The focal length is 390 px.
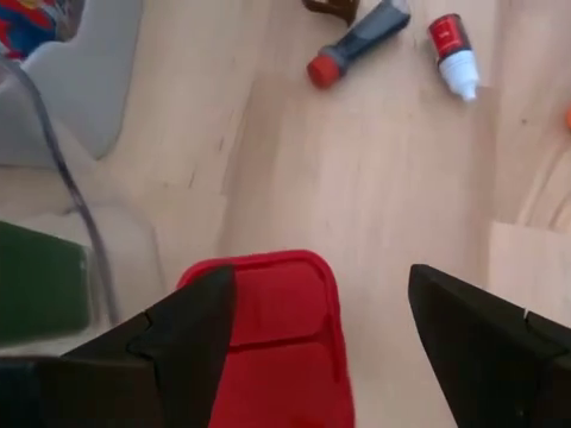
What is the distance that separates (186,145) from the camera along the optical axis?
0.681 ft

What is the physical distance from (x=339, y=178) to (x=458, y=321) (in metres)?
0.132

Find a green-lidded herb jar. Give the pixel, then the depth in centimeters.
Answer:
[13,285], 12.8 centimeters

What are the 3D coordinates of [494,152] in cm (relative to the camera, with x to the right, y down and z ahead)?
(11.6, -3.4, 21.2)

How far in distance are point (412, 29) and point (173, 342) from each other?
0.750 ft

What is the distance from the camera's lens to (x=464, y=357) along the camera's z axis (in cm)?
7.8

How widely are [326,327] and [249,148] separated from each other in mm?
122

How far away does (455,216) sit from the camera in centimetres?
20.3

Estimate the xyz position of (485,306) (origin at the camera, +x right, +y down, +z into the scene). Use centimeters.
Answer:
(4.0, 1.9, 7.7)

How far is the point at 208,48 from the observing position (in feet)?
0.724

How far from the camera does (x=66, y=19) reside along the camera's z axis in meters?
0.186

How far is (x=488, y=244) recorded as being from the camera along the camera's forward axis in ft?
0.657

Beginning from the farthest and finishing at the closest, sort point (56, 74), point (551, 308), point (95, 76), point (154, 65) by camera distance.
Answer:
point (154, 65), point (551, 308), point (95, 76), point (56, 74)

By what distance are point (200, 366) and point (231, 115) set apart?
159 mm

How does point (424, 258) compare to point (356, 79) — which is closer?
point (424, 258)

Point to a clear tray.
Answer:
(62, 178)

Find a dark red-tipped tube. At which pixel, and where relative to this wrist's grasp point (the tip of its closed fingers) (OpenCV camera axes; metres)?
(358,43), offset (0.028, -0.112, 0.098)

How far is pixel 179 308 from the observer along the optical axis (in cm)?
7.8

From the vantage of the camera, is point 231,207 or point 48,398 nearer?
point 48,398

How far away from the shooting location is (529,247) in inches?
7.89
